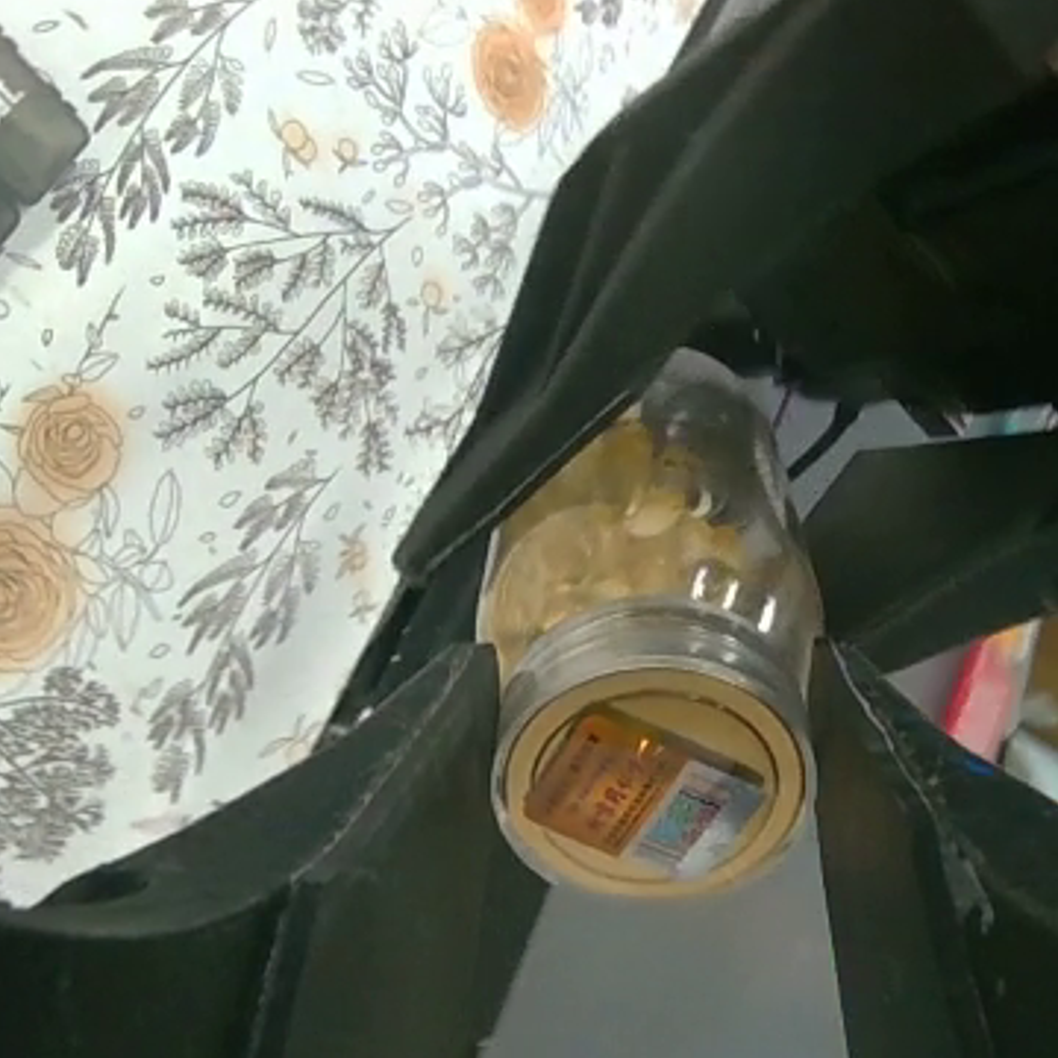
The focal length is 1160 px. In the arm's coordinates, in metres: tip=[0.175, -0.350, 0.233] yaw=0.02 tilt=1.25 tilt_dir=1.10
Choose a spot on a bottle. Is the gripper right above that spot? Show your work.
Bottle: at (650, 592)
Going straight down, the gripper lands at: (654, 667)
Gap right in the image ≈ -0.005 m
Gap up in the image ≈ 0.009 m
Image right, in the arm's axes = (cos(yaw), sin(yaw)) = (cos(0.02), sin(0.02)) = (1.000, 0.020)
Image up, in the arm's axes = (-sin(yaw), cos(yaw)) = (-0.020, 1.000)
Move = gap right · image right + gap up · image up = -0.005 · (1.000, 0.020) + 0.009 · (-0.020, 1.000) = (-0.005, 0.009) m
Goal = tip + move = (0.175, -0.350) + (-0.005, 0.009) = (0.170, -0.341) m
Length of the move = √((-0.005)² + 0.009²) = 0.010 m
Lined up (within 0.02 m)? 0.010 < 0.02, so yes
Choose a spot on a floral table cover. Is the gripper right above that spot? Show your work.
Floral table cover: at (72, 592)
Going straight down, the gripper lands at: (654, 667)
Gap right in the image ≈ 0.031 m, ignoring height (the point only appears left of the landing spot because of the viewpoint)
Gap up in the image ≈ 0.018 m
Image right, in the arm's axes = (cos(yaw), sin(yaw)) = (cos(0.02), sin(0.02)) = (1.000, 0.020)
Image up, in the arm's axes = (-sin(yaw), cos(yaw)) = (-0.020, 1.000)
Move = gap right · image right + gap up · image up = 0.031 · (1.000, 0.020) + 0.018 · (-0.020, 1.000) = (0.031, 0.019) m
Goal = tip + move = (0.175, -0.350) + (0.031, 0.019) = (0.206, -0.331) m
Length of the move = √(0.031² + 0.019²) = 0.036 m
Lined up (within 0.02 m)? 0.036 ≥ 0.02, so no
